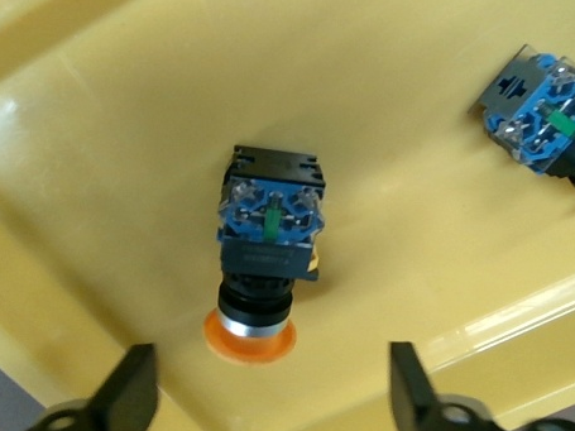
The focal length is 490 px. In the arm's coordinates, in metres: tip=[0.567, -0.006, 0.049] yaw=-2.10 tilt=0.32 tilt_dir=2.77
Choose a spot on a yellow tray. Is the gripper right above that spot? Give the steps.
Yellow tray: at (188, 18)
Where the gripper would land: (272, 316)
Error right in the picture: about -0.024 m
Error up in the picture: about 0.104 m
Picture right, in the arm's axes = (cos(yaw), sin(yaw)) = (cos(-2.10), sin(-2.10)) = (-0.505, -0.863)
Picture up, in the arm's axes = (-sin(yaw), cos(yaw)) = (0.863, -0.505)
Move = error right * picture right + error up * picture up = -0.024 * (-0.505, -0.863) + 0.104 * (0.863, -0.505) = (0.102, -0.032) m
Target = tip + move = (0.567, -0.006) + (0.102, -0.032) = (0.669, -0.038) m
Distance to move = sqrt(0.102^2 + (-0.032)^2) = 0.107 m
Lined up (within 0.02 m)? 0.107 >= 0.02, so no
